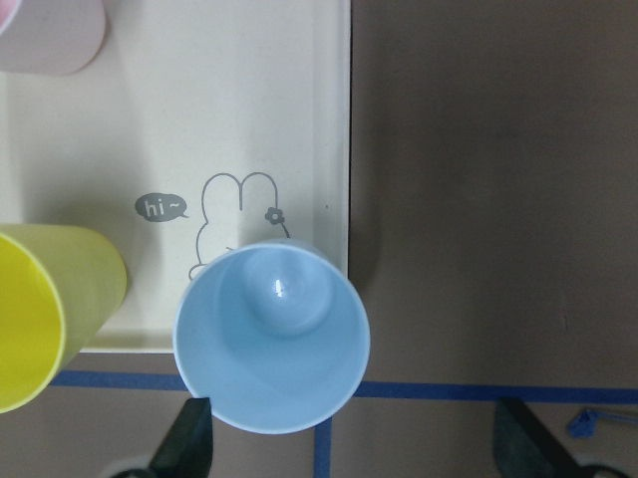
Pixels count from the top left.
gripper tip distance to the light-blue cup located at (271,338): 9.5 cm
